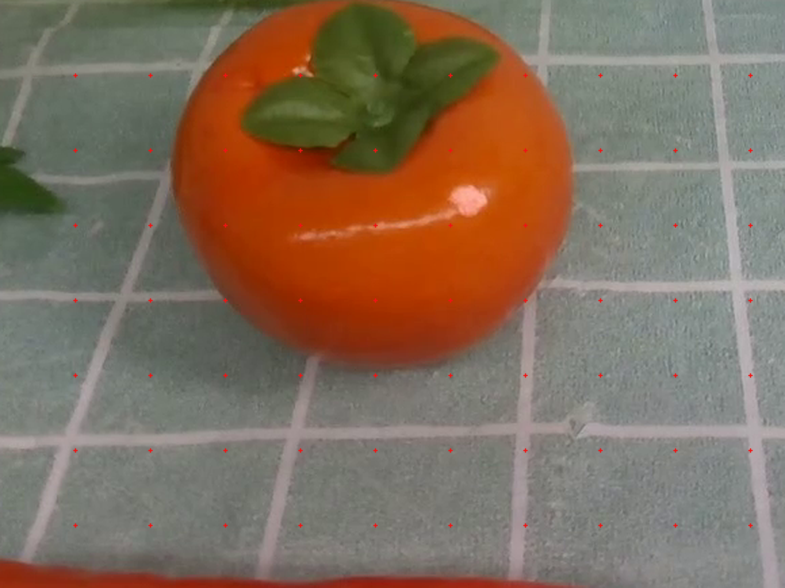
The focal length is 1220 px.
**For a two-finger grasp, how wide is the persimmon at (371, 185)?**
Maybe 85 millimetres.

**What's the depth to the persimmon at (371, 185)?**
Close to 241 millimetres.

